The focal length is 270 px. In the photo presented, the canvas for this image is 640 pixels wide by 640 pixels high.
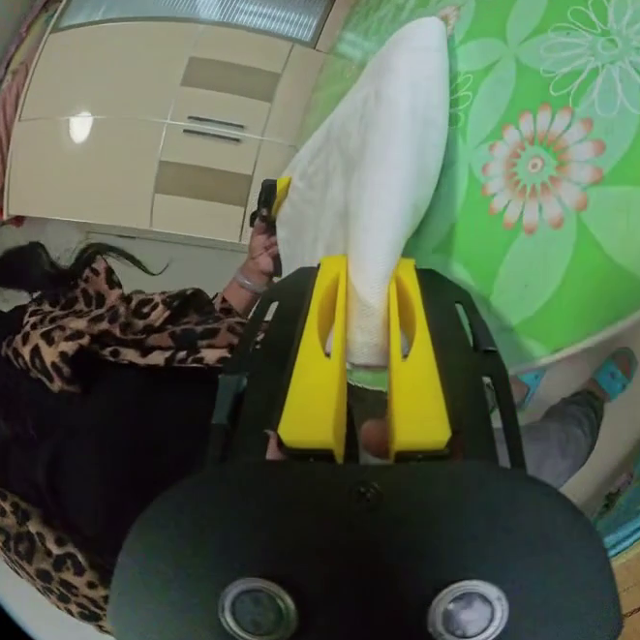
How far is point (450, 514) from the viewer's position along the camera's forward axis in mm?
41

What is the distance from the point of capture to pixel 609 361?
42.4cm

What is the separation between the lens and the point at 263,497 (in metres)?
0.05

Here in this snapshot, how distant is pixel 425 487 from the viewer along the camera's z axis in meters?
0.05

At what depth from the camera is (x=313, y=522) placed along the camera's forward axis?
4.5 centimetres

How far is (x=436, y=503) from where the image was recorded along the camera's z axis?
0.143ft

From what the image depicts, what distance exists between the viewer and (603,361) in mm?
434

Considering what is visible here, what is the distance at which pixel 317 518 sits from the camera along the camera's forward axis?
46 millimetres

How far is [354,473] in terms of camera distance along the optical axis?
0.168ft
